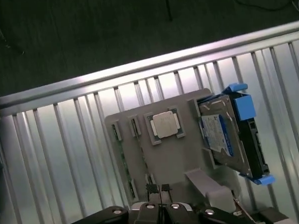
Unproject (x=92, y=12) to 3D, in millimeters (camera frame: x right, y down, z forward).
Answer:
(-357, -631, 1249)

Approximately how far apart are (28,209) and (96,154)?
161 millimetres

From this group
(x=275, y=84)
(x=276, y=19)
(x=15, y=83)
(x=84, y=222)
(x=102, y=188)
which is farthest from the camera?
(x=276, y=19)

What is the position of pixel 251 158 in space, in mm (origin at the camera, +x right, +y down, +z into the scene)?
(117, 54, 224)

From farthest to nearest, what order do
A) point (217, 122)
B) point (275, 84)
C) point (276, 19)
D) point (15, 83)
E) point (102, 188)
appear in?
1. point (276, 19)
2. point (15, 83)
3. point (275, 84)
4. point (102, 188)
5. point (217, 122)

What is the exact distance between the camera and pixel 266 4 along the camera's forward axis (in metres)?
1.305

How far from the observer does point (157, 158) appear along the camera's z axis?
36.5cm

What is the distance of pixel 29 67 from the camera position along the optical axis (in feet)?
3.941

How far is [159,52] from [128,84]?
0.924m

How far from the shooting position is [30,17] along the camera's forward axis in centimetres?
123.4

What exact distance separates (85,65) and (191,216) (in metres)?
1.242

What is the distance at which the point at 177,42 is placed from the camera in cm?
125.4

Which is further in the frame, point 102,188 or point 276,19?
point 276,19

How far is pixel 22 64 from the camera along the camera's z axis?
1.202 metres

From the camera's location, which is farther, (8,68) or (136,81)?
(8,68)

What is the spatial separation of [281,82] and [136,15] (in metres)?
1.085

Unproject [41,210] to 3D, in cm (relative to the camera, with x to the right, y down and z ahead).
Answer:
(-20.3, 18.4, 36.0)

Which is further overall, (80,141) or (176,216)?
(80,141)

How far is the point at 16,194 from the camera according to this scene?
36.0 centimetres

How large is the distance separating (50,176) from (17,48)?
1.136 m

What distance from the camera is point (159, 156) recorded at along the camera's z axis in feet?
1.200

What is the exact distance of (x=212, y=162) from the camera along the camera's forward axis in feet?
1.086

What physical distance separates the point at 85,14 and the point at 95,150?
115.1cm
